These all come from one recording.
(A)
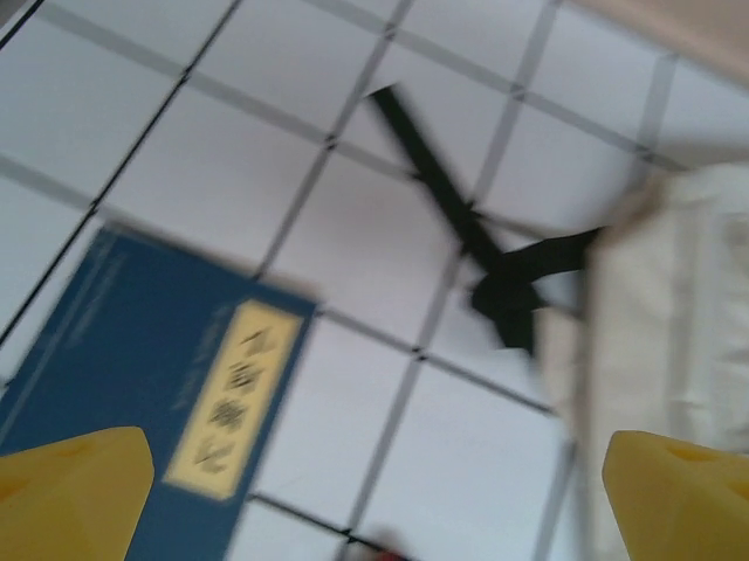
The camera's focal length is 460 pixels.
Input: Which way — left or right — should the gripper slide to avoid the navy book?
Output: Right.
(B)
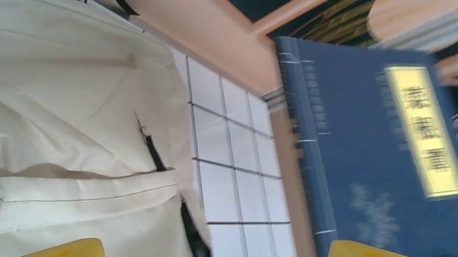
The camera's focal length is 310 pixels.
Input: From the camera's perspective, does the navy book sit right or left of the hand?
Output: Right.
